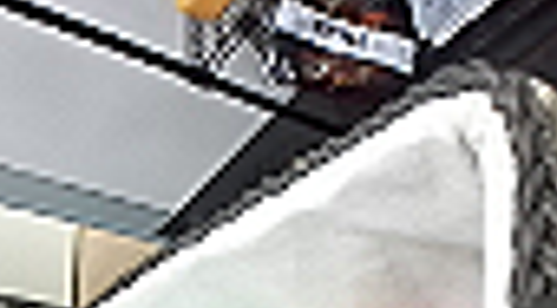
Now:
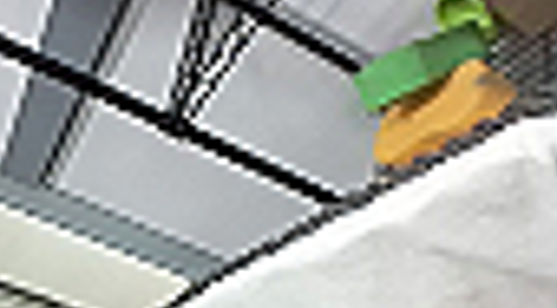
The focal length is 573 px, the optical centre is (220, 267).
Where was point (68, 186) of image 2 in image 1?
out of view
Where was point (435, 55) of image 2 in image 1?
out of view
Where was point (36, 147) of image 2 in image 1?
out of view
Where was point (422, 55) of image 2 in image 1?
out of view
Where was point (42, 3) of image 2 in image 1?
out of view
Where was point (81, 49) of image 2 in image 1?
out of view
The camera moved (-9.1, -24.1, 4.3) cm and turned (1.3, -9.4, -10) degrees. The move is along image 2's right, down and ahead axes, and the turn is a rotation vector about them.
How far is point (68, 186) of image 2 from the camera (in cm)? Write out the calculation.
Match in image 1: out of view, so can't triangulate
Depth by eye ≈ 177.4 cm
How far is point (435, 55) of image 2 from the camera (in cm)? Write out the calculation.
Match in image 1: out of view, so can't triangulate
Depth by eye ≈ 83.6 cm
